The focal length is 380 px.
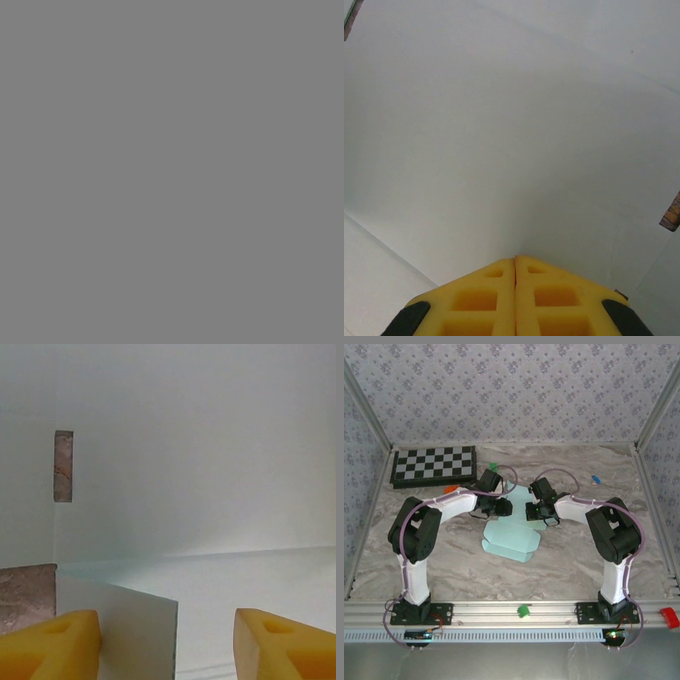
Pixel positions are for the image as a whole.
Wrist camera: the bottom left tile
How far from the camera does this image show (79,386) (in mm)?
105

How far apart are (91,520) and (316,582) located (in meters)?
0.09

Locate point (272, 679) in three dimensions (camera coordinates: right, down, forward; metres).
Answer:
(0.017, 0.028, 0.065)

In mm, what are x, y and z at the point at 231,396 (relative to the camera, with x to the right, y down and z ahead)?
(21, -38, 123)

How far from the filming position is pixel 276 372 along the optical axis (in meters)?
0.13

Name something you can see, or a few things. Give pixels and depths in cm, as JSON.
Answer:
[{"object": "paper box", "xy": [233, 430], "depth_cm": 12.5}]

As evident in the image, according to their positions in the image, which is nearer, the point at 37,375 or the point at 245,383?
the point at 37,375

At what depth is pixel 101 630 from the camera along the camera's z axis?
0.10 m

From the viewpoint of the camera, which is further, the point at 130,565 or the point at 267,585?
the point at 267,585

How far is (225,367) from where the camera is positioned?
121 millimetres

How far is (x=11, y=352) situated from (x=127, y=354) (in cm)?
3.2

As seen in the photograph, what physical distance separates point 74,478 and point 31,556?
25mm

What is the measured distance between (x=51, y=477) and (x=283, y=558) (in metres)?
0.09

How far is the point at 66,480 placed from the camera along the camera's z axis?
10.8 centimetres

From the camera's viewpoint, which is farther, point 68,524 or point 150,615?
point 68,524

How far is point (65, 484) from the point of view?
0.11m

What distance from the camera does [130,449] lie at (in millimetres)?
114

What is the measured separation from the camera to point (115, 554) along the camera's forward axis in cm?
11.7
